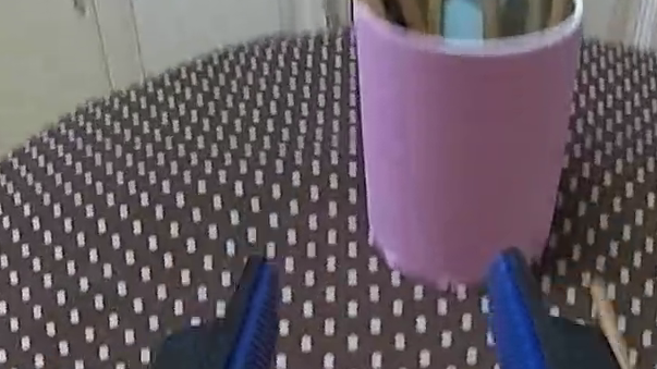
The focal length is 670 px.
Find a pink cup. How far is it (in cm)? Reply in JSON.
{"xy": [461, 120], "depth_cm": 21.5}
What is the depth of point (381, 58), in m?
0.219
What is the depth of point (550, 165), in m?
0.242
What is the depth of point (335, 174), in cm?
32.1
